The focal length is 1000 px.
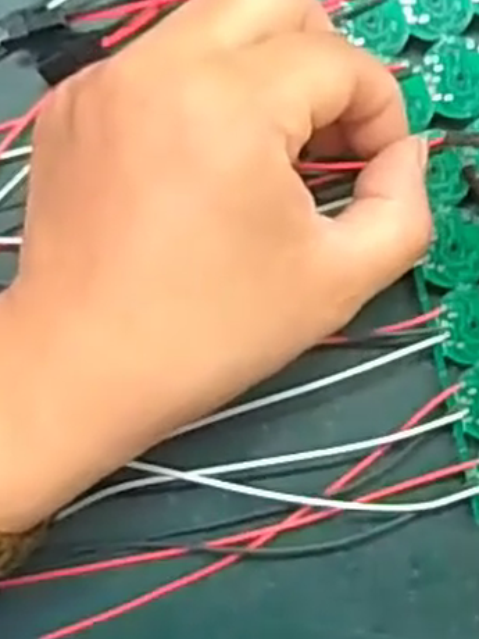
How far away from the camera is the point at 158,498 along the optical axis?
28.8cm

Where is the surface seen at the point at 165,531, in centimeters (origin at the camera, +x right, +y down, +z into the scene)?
(-2.0, 6.0, 28.9)

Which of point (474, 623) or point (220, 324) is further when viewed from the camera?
point (474, 623)

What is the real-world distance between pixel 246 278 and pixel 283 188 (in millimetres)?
21

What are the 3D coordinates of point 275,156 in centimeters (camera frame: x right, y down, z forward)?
(0.8, -3.4, 21.0)

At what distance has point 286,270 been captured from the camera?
22.1 cm

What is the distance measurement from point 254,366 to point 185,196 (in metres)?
0.044

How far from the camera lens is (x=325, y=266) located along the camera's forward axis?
0.742 ft

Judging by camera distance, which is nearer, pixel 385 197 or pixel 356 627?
pixel 385 197

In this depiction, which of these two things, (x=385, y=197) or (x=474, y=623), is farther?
(x=474, y=623)

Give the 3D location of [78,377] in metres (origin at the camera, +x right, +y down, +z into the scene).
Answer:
(-0.034, 0.012, 0.220)

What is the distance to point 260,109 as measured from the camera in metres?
0.208

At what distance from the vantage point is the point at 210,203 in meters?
0.208

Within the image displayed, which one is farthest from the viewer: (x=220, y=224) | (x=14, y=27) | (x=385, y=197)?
(x=14, y=27)

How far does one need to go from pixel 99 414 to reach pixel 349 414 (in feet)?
0.279

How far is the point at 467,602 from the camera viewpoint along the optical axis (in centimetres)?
28.1

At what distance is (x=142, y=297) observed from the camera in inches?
8.43

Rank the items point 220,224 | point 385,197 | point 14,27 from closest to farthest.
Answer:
point 220,224, point 385,197, point 14,27

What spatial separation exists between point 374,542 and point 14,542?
0.099 metres

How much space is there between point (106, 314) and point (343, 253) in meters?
0.055

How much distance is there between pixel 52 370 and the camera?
0.222 meters

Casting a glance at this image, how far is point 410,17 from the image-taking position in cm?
26.2

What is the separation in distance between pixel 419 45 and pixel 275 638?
0.171 m
